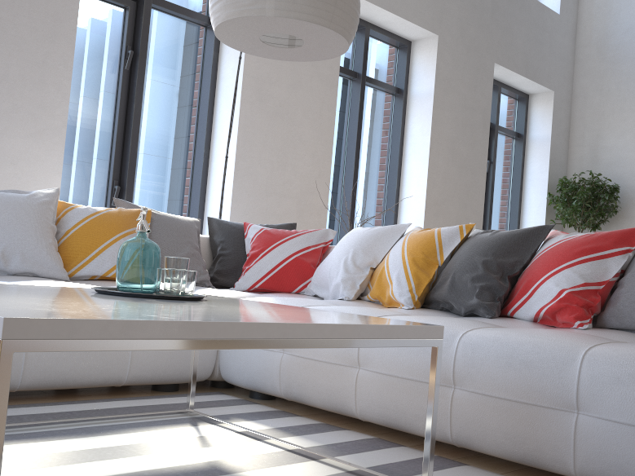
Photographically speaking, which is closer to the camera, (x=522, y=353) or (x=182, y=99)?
(x=522, y=353)

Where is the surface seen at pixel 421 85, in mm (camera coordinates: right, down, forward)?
(1043, -1526, 7196)

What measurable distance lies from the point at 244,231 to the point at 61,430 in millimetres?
2040

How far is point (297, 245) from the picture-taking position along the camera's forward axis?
3918 mm

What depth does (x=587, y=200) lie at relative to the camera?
27.3 feet

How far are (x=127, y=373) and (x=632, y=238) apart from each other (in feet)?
6.56

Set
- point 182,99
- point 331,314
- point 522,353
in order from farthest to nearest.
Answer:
1. point 182,99
2. point 522,353
3. point 331,314

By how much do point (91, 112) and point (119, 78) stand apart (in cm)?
34

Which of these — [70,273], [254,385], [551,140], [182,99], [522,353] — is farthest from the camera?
[551,140]

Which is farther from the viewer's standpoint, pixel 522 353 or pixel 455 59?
pixel 455 59

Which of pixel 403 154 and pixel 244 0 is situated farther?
pixel 403 154

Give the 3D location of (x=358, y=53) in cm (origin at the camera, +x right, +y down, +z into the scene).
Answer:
(39, -177, 693)

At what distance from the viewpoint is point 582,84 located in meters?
8.89

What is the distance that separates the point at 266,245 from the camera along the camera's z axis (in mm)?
3918

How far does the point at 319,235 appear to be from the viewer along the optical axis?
4043mm

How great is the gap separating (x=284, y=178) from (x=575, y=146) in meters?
4.69

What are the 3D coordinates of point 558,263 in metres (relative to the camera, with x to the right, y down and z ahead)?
(0.92, 0.10, 2.72)

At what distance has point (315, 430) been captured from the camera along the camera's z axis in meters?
2.49

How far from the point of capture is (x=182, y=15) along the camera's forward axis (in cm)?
561

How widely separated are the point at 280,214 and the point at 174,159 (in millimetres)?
930

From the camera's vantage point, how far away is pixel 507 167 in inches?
348

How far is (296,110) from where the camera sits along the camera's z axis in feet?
19.2

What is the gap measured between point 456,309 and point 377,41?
4739 millimetres
